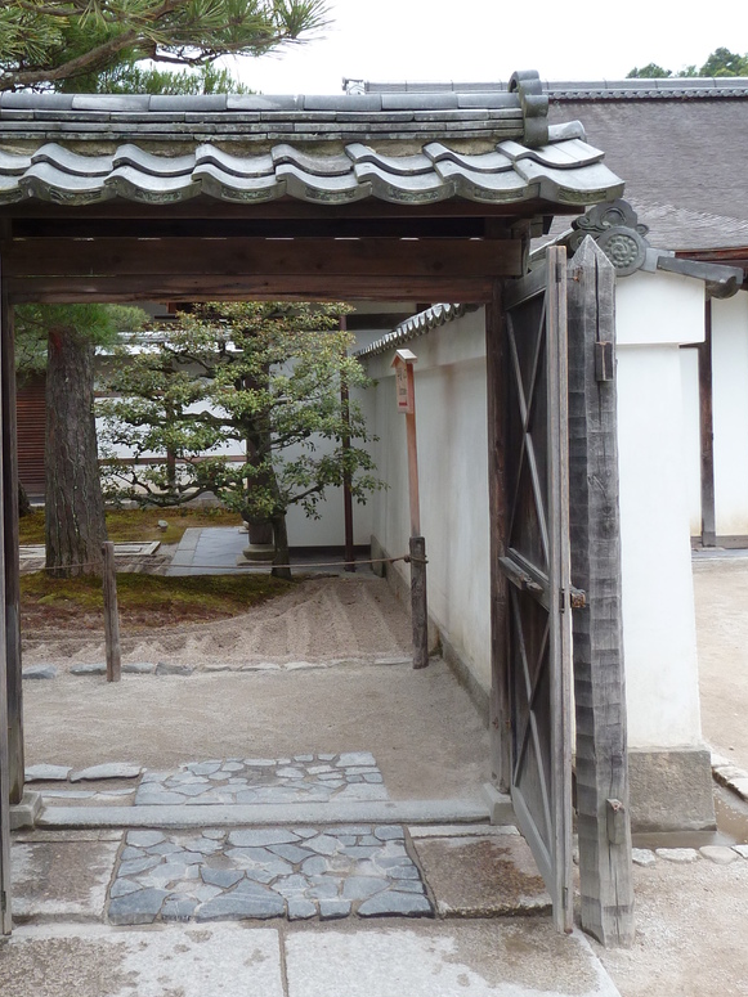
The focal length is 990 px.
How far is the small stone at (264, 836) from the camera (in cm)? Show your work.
Edges: (228, 840), (300, 837)
True size ≈ 35.8 cm
Apparent size = √((300 - 228)² + (840 - 837)²) = 72 px
Depth = focal length × true size / apparent size = 990 × 35.8 / 72 = 492.2 cm
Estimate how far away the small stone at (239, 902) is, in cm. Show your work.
Edges: (198, 907), (284, 903)
True size ≈ 36.6 cm
Apparent size = √((284 - 198)² + (907 - 903)²) = 86 px
Depth = focal length × true size / apparent size = 990 × 36.6 / 86 = 421.3 cm
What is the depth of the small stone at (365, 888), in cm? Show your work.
Edges: (342, 888), (387, 888)
True size ≈ 19.5 cm
Apparent size = 387 - 342 = 45 px
Depth = focal length × true size / apparent size = 990 × 19.5 / 45 = 429.0 cm
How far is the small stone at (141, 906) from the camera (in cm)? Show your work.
Edges: (109, 908), (162, 904)
True size ≈ 22.7 cm
Apparent size = √((162 - 109)² + (908 - 904)²) = 53 px
Depth = focal length × true size / apparent size = 990 × 22.7 / 53 = 424.0 cm
